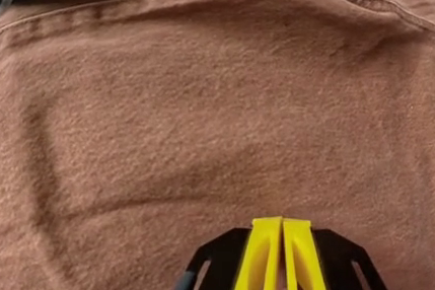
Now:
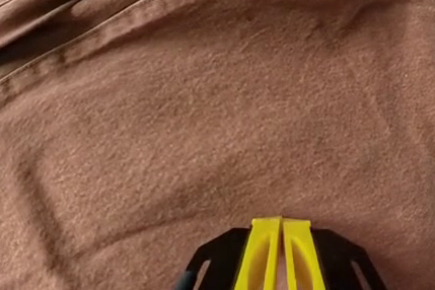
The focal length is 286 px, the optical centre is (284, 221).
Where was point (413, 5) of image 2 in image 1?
[426, 46]
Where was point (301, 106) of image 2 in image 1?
[318, 115]
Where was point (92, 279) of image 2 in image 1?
[81, 245]
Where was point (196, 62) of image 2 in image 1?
[228, 52]
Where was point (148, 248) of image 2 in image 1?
[148, 223]
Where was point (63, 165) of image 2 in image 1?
[75, 118]
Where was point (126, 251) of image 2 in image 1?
[123, 222]
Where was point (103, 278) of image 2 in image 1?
[94, 246]
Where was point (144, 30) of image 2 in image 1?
[186, 9]
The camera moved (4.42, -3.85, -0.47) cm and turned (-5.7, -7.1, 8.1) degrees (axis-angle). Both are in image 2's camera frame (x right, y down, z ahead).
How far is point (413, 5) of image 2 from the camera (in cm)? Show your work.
Same point in image 1: (426, 46)
Lens distortion: too large to triangulate
Depth by eye ≈ 38.8 cm
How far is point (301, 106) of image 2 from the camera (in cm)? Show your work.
Same point in image 1: (318, 115)
Lens distortion: too large to triangulate
Depth by eye ≈ 34.7 cm
